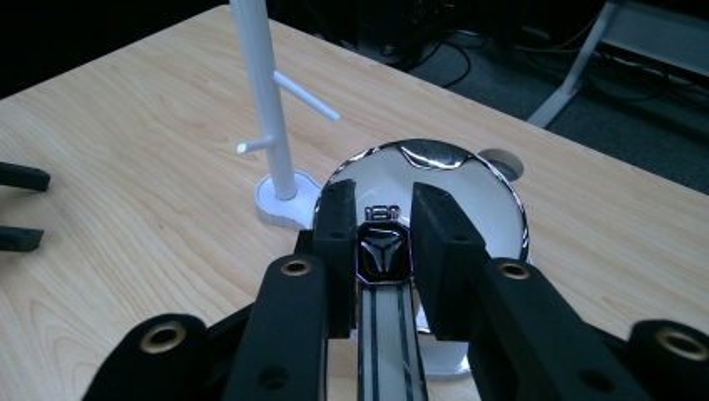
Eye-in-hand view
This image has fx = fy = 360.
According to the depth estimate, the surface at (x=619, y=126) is 143 cm from the camera.
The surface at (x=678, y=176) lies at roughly 127 cm from the camera.
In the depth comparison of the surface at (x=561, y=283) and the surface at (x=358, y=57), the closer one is the surface at (x=561, y=283).
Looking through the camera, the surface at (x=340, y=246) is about 8 cm away.
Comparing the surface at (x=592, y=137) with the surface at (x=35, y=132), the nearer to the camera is the surface at (x=35, y=132).
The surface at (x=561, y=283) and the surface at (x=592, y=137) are 136 cm apart.
